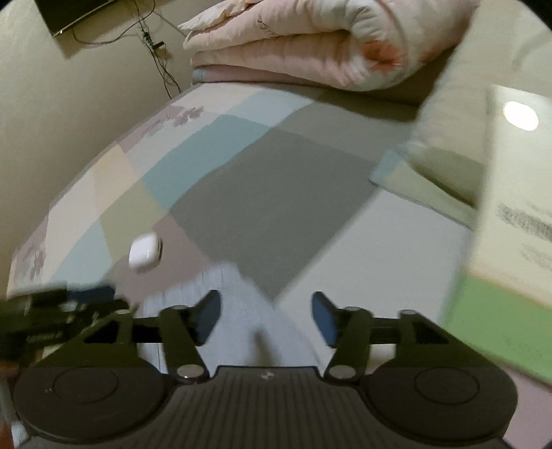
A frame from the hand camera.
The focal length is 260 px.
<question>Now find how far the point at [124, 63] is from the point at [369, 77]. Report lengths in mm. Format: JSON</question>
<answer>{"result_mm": 1358}</answer>
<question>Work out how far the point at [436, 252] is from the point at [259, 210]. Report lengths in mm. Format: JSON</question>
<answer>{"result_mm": 201}</answer>
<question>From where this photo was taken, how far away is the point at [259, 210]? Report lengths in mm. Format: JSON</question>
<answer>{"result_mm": 306}</answer>
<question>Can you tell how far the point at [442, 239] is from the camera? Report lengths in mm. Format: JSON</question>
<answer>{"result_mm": 209}</answer>
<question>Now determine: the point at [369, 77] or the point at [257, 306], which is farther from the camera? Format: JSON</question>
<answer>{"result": "point at [369, 77]"}</answer>
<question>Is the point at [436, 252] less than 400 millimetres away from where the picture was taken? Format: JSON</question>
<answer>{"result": true}</answer>
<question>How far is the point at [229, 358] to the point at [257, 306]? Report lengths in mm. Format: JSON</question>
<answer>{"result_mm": 56}</answer>
